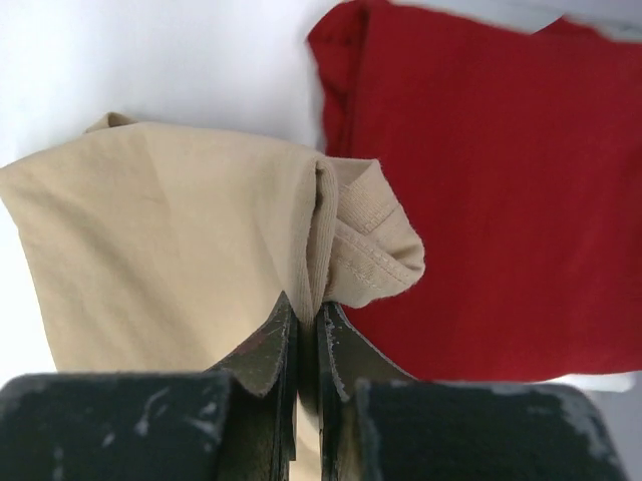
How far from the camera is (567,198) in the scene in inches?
10.36

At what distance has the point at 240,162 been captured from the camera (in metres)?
0.168

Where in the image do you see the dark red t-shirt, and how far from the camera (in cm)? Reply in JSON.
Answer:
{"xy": [503, 181], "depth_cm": 25.3}

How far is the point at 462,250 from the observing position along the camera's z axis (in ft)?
0.832

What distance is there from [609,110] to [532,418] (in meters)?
0.306

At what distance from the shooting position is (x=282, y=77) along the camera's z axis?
262 millimetres

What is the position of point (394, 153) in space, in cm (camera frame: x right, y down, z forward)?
(4.3, -5.3, 22.9)

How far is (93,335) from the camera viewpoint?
0.811ft

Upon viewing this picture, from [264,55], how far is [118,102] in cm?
9.8

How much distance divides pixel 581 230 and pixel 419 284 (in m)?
0.122

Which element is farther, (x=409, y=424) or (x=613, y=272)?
(x=613, y=272)

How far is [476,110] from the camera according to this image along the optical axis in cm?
24.0

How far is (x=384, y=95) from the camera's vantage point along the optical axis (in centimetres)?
22.1

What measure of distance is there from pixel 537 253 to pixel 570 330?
0.062m

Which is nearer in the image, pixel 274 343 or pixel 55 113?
pixel 274 343

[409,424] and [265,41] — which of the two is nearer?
[409,424]

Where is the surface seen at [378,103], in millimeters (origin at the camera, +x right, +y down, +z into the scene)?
(33, -79, 221)

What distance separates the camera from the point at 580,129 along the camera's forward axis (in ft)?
0.848
